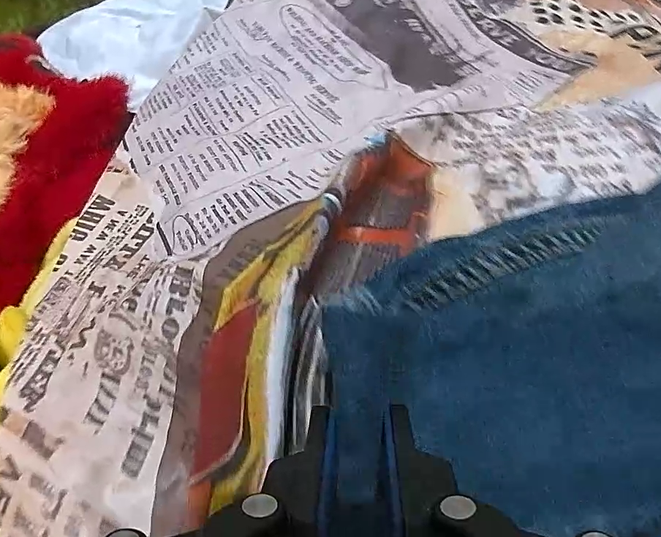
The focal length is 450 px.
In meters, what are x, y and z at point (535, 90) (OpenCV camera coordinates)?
(0.133, -0.121, 0.260)

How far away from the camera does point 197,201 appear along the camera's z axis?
0.207m

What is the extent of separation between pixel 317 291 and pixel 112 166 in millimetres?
164

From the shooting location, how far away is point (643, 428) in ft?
0.367

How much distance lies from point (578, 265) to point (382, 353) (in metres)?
0.074

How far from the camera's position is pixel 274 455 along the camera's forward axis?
12.8 cm

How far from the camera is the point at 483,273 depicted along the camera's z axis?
5.74 inches

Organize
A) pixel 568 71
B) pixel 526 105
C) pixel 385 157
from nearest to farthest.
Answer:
pixel 385 157
pixel 526 105
pixel 568 71

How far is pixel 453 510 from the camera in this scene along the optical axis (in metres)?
0.069

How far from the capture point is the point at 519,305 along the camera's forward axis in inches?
5.23

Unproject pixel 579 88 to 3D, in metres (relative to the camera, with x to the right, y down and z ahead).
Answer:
(0.158, -0.120, 0.243)

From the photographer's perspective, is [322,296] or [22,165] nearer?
[322,296]

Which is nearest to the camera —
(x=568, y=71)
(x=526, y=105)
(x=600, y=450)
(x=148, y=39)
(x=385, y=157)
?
(x=600, y=450)

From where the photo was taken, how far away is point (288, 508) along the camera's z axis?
2.94 inches

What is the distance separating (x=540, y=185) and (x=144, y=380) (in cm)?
18.1

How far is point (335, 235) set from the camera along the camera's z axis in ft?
0.559

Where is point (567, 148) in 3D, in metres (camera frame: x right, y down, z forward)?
(0.110, -0.059, 0.186)

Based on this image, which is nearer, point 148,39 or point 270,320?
point 270,320

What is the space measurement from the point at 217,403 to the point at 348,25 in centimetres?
28.1

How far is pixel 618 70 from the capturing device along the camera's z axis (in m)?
0.238

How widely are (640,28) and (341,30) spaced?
24.8 centimetres

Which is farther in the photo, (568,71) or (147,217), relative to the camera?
(568,71)

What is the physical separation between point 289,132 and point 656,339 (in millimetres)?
208
